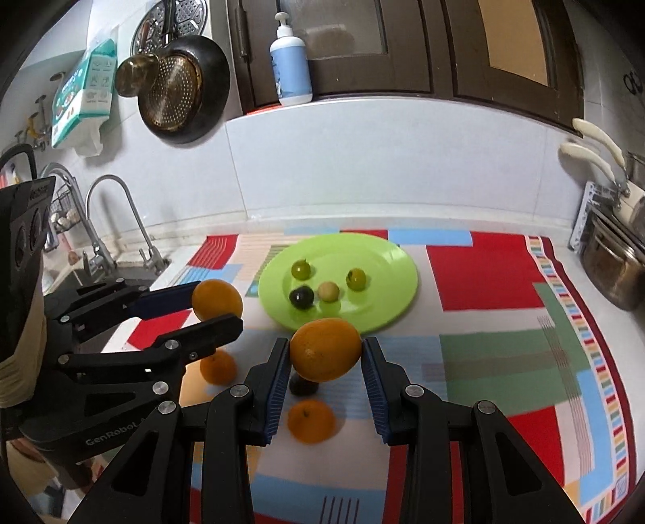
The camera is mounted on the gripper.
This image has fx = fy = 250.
less depth (the blue-white pump bottle at (291, 69) vs the spot at pixel (451, 422)):
the spot at pixel (451, 422)
depth at the spot at pixel (119, 193):
47.0cm
depth order the spot at pixel (344, 275) vs the spot at pixel (333, 193) - farther:
the spot at pixel (333, 193)
distant one of the hanging strainer pan at (182, 91), the spot at pixel (333, 479):
the hanging strainer pan at (182, 91)
the spot at pixel (350, 64) camera depth:
31.7cm
true distance the spot at pixel (333, 193) to the hanging strainer pan at (182, 91):
33.7cm
